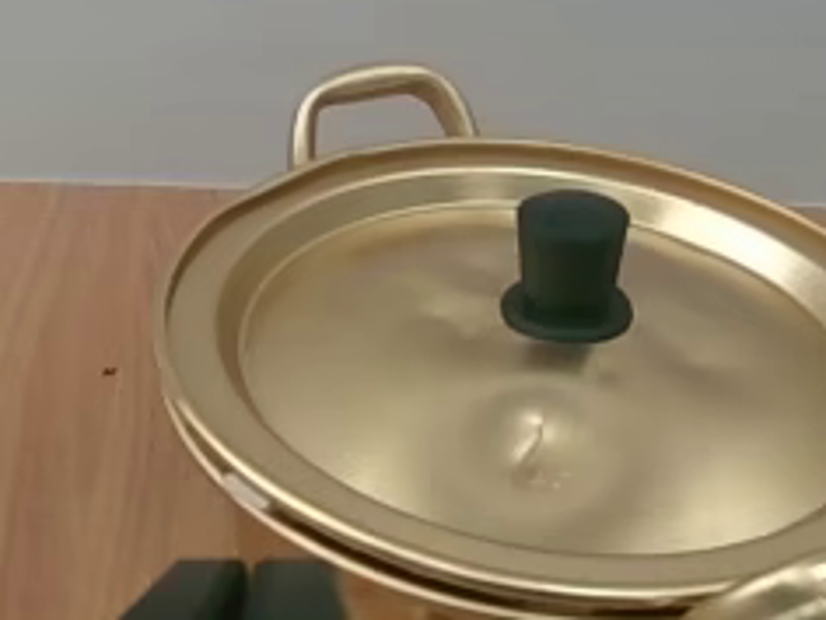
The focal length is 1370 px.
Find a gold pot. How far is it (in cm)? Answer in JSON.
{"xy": [621, 439], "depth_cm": 26.2}
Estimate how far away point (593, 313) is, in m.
0.283
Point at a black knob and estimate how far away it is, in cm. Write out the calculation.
Position in the image: (565, 299)
Endpoints: (567, 190), (567, 341)
Apparent span = 341 − 190 = 151 px
True span ≈ 3.1 cm
Distance from the camera = focal length × true span / apparent span = 1370 × 3.1 / 151 = 28.1 cm
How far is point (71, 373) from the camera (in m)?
0.395
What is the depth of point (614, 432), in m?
0.263
